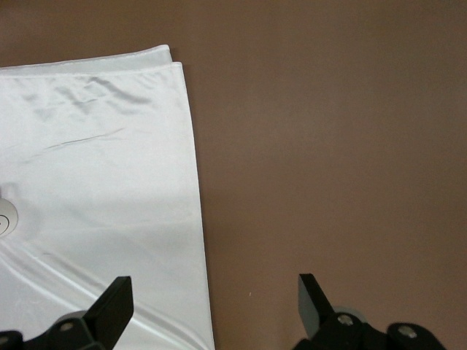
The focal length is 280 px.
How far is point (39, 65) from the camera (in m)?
0.60
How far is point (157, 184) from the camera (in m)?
0.62
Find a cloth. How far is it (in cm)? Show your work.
Pixel: (99, 176)
Opposite edges: (18, 213), (198, 196)
Apparent span = sqrt((198 - 18)^2 + (213 - 196)^2) = 181 px
Actual span ≈ 40.5 cm
Distance = focal length * actual span / apparent span = 280 * 40.5 / 181 = 62.7 cm
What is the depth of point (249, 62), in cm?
60.4
